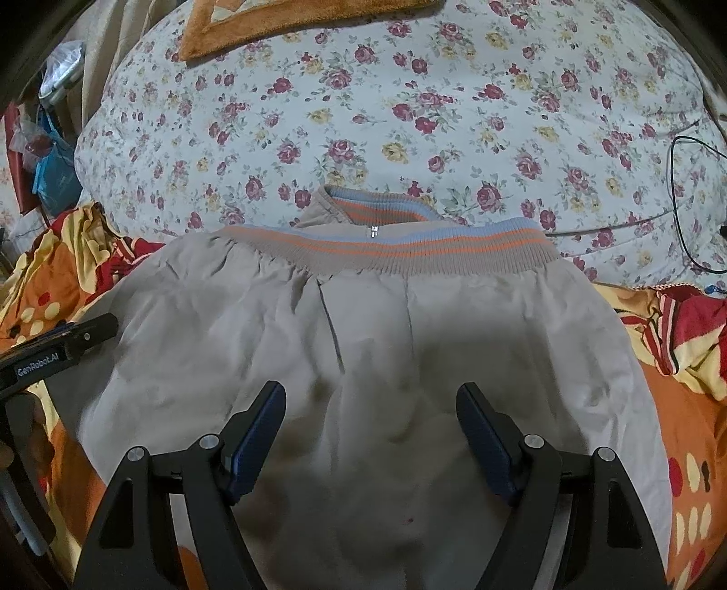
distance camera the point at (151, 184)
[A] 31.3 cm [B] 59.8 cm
A
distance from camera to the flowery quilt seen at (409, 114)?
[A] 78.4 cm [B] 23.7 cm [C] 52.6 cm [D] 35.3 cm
B
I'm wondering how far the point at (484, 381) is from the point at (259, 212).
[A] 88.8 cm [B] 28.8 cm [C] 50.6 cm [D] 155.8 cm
B
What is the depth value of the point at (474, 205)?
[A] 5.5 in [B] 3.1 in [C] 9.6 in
C
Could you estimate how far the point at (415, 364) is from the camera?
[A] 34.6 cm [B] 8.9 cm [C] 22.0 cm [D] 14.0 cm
D
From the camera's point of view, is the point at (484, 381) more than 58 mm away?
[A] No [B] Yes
B
